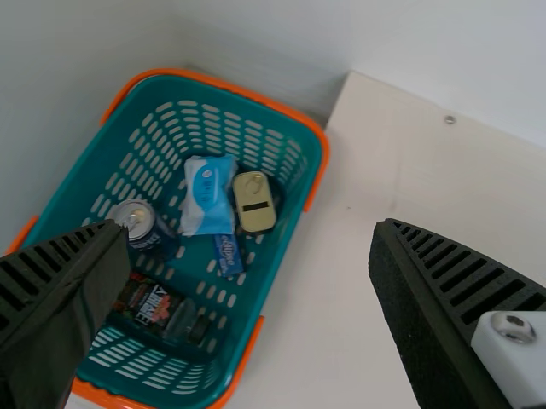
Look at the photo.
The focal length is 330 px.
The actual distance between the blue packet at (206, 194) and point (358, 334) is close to 29.8 centimeters.
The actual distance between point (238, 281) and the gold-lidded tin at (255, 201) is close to 13.4 centimeters.
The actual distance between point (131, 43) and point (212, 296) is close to 42.1 centimeters.
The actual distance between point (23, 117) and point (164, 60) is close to 27.1 centimeters.
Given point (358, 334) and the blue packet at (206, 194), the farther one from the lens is the blue packet at (206, 194).
